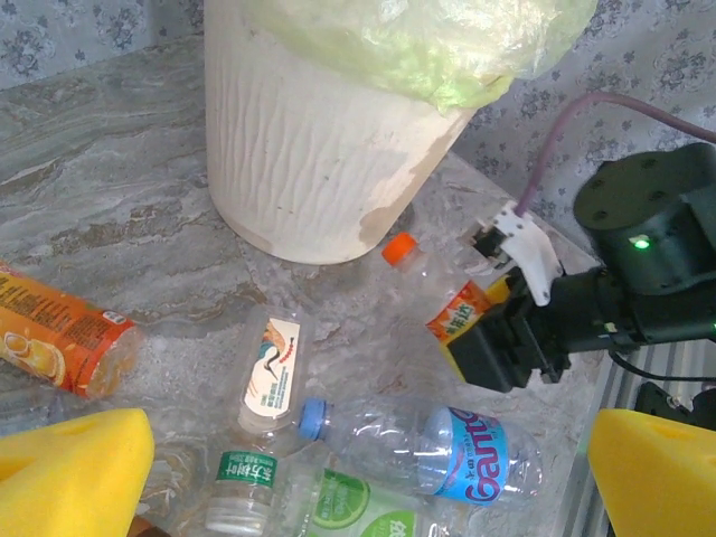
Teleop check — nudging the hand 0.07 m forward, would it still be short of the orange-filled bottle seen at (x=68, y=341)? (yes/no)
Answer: Yes
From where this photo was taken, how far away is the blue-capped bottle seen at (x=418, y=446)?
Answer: ~0.339 m
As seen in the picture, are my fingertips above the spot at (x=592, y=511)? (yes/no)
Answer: Yes
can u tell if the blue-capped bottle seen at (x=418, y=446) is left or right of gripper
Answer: Right
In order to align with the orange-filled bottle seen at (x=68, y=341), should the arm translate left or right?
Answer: Left
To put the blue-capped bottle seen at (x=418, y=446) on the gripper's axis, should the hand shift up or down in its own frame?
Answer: Down
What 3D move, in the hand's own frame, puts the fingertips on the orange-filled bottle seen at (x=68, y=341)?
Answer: Left: 0.200 m, down: 0.097 m and forward: 0.170 m
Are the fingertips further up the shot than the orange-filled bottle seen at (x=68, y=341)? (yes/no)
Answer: No
